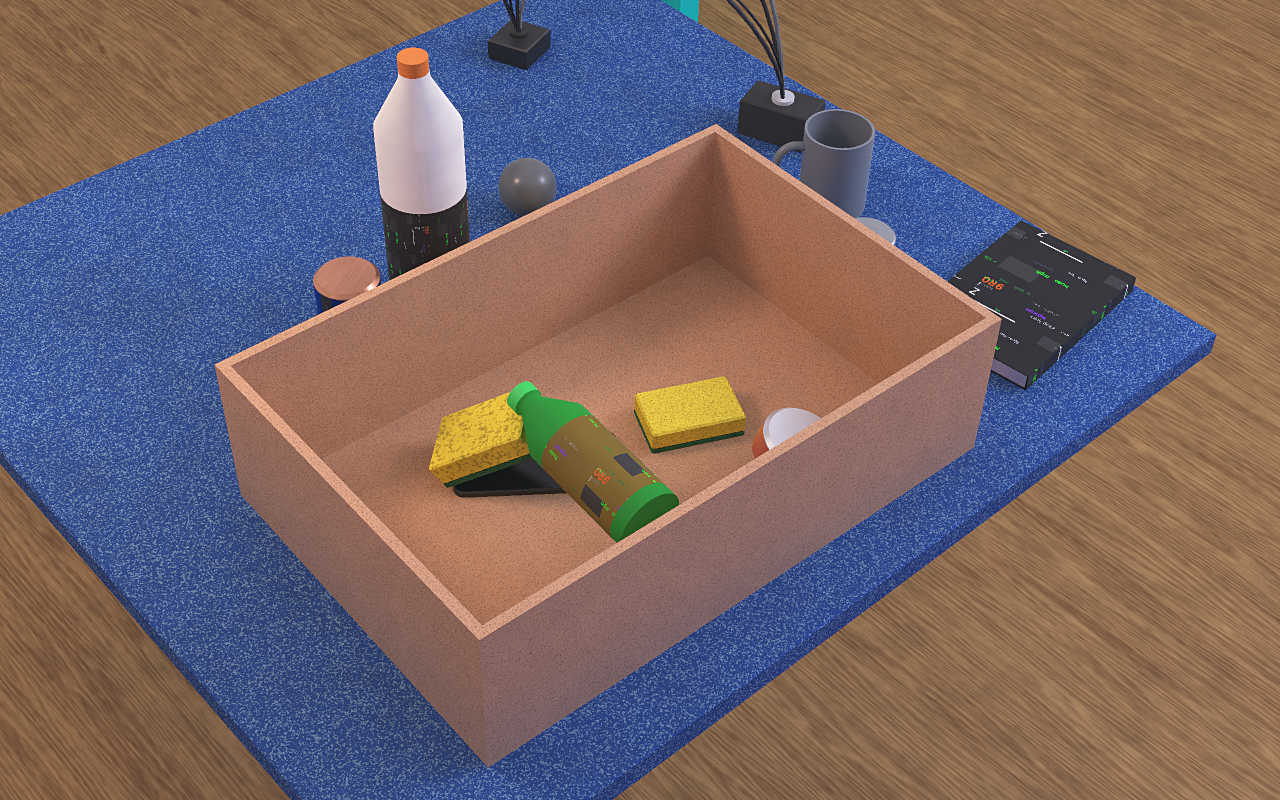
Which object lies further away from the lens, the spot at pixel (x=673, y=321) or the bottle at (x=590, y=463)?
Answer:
the spot at pixel (x=673, y=321)
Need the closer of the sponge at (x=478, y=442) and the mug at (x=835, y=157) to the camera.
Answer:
the sponge
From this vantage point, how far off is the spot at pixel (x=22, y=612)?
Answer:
about 2.75 meters
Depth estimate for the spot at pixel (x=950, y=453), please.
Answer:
about 1.71 meters
